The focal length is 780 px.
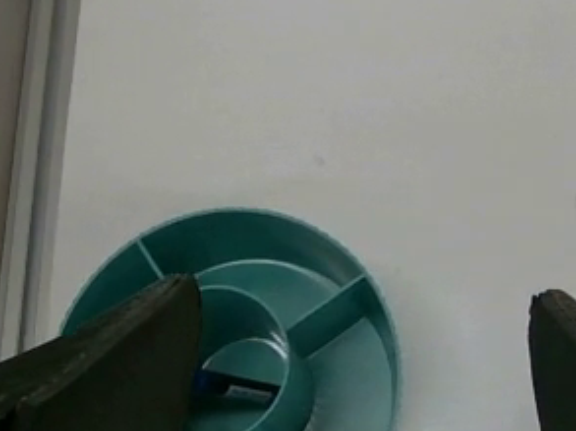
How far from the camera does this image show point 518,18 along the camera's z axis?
0.483 metres

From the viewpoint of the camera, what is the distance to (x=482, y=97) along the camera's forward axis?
0.466m

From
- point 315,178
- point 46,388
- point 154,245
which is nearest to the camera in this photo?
point 46,388

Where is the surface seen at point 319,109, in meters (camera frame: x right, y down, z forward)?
(0.020, -0.065, 0.477)

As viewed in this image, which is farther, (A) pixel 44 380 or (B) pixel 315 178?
(B) pixel 315 178

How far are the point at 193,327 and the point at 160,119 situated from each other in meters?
0.352

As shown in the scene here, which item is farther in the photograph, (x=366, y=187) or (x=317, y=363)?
(x=366, y=187)

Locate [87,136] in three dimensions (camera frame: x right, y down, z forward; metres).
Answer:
(-0.121, -0.048, 0.491)

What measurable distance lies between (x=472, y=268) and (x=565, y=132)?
10.4 centimetres

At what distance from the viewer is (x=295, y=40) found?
0.499m

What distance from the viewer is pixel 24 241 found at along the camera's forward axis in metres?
0.496

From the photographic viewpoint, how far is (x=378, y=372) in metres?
0.385

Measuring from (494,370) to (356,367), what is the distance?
78 mm

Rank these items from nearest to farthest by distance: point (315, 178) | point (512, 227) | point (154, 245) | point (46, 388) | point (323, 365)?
point (46, 388), point (154, 245), point (323, 365), point (512, 227), point (315, 178)

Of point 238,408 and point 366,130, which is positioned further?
point 366,130

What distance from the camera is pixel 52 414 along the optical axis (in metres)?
0.092

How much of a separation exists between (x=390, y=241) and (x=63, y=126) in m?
0.224

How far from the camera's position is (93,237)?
1.527 ft

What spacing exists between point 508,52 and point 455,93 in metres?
0.046

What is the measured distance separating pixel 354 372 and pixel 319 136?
15.2 cm

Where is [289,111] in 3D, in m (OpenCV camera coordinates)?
(0.002, -0.064, 0.479)

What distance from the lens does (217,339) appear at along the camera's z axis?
380 mm

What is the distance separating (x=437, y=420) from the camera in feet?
1.309
